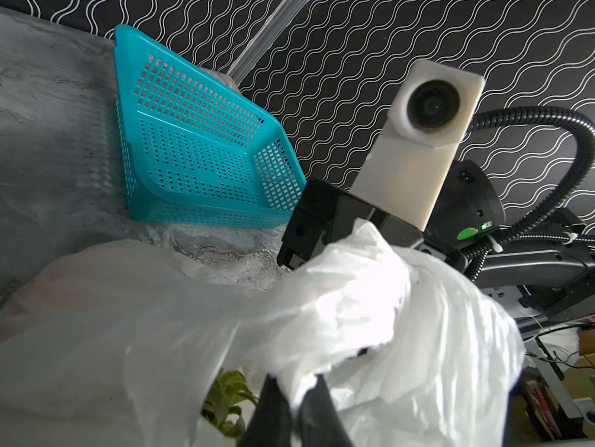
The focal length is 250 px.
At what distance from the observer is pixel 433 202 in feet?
0.430

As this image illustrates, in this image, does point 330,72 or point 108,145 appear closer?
point 108,145

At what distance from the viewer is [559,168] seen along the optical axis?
558mm

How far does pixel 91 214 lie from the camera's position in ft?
0.941

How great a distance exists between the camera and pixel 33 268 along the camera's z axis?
23.0 cm

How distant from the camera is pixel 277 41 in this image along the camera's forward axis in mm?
732

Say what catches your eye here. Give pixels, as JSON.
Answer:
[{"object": "pineapple", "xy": [228, 403]}]

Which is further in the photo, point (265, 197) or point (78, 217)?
point (265, 197)

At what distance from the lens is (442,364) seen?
0.258ft

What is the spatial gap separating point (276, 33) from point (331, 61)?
0.189 metres

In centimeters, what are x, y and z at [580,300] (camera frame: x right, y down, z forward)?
(32.8, 8.2, 29.2)

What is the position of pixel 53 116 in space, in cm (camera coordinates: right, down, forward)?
(-30.0, -12.3, 30.1)

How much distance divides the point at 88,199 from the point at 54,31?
267 mm

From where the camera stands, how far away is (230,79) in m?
0.741

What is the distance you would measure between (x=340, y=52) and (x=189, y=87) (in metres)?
0.456

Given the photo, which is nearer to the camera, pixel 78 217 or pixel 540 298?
pixel 78 217

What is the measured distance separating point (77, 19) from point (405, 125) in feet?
1.860

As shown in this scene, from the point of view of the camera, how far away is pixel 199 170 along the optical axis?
45.5 centimetres
